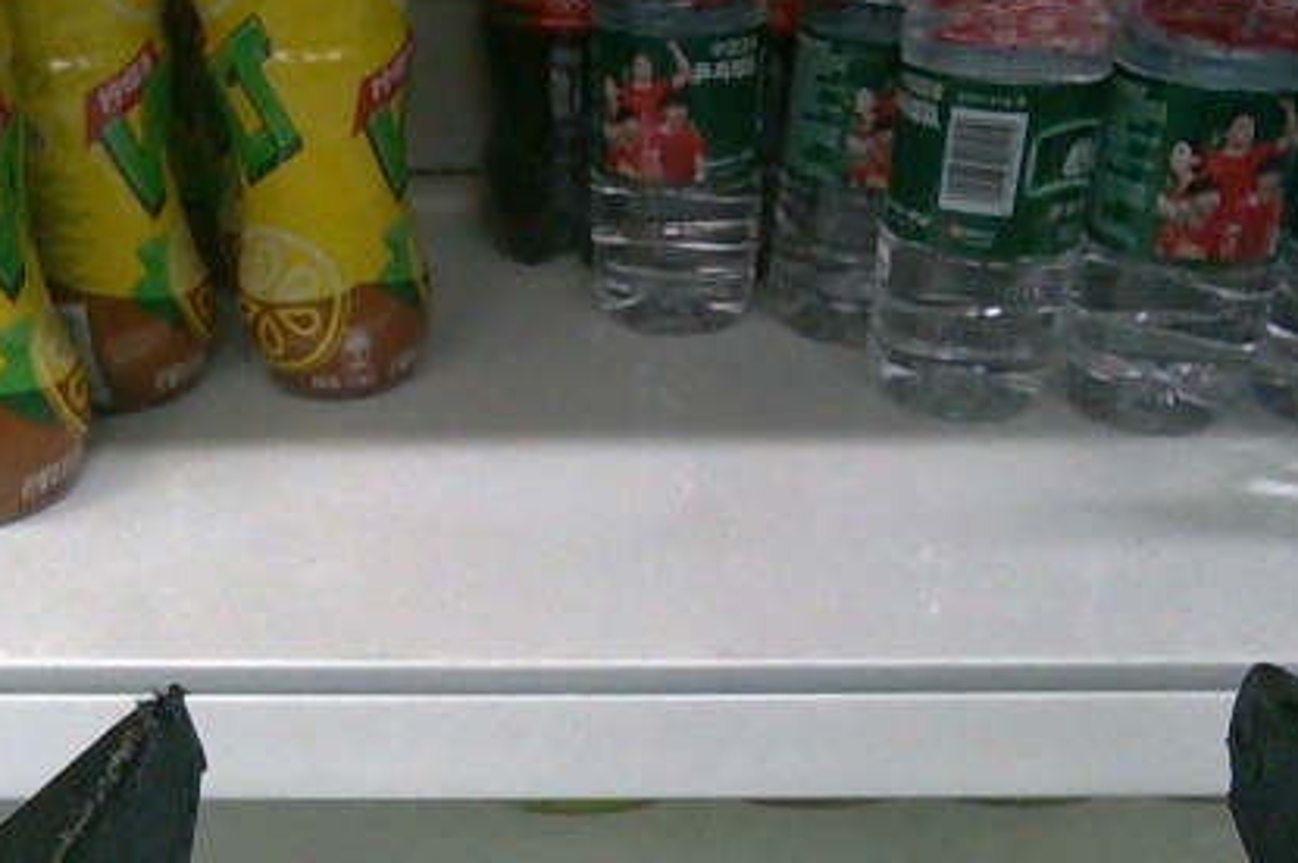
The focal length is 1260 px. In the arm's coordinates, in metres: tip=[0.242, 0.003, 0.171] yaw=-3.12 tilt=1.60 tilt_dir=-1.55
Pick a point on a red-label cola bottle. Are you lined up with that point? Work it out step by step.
Red-label cola bottle: at (542, 1)
Where the gripper would land if lowered vertically: below the picture
Error right in the picture ≈ -0.026 m
Error up in the picture ≈ 0.432 m
Picture right, in the arm's axes = (cos(yaw), sin(yaw)) = (cos(-3.12), sin(-3.12)) = (-1.000, -0.022)
Picture up, in the arm's axes = (-sin(yaw), cos(yaw)) = (0.022, -1.000)
Move = error right × picture right + error up × picture up = -0.026 × (-1.000, -0.022) + 0.432 × (0.022, -1.000) = (0.036, -0.431) m
Goal = tip + move = (0.242, 0.003) + (0.036, -0.431) = (0.278, -0.428) m
Length of the move = √(0.036² + (-0.431)²) = 0.433 m
Lined up (within 0.02 m)? 0.433 ≥ 0.02, so no
